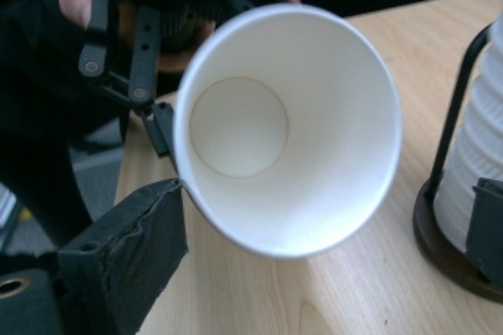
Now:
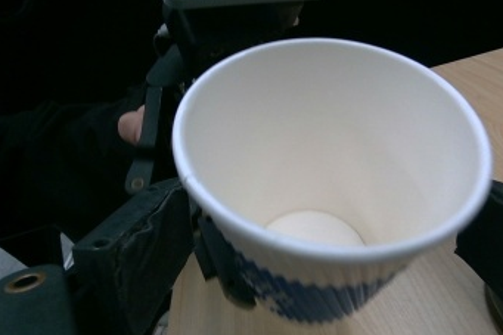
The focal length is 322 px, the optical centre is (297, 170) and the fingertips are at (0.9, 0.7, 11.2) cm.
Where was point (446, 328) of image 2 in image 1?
[375, 248]
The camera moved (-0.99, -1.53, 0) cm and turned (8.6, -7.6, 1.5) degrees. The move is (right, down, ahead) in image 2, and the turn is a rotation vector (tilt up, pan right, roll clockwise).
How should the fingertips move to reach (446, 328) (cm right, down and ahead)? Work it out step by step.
Match in image 1: (375, 248)
Lens distortion: small
Without the rotation = (375, 248) rotated by (-8.6, 7.6, -1.5) degrees = (430, 303)
Shift in y = 303 - 328 = -25 px
Pixels from centre = 303 - 170 = 133 px
Depth = (focal length · move down - pixels from centre · move ahead) / shift = (322 · (-1.53) - 133 · 0) / (-25) = (-492.66 - 0) / (-25) = -492.66 / (-25) = 19.7 cm
Right of the camera ≈ 9.2 cm
Down from the camera ≈ 9.8 cm
Offset = (right, down, depth) - fingertips = (9.2, 9.8, 19.7) - (0.9, 0.7, 11.2) = (8.3, 9.1, 8.5) cm
Between the fingers? no
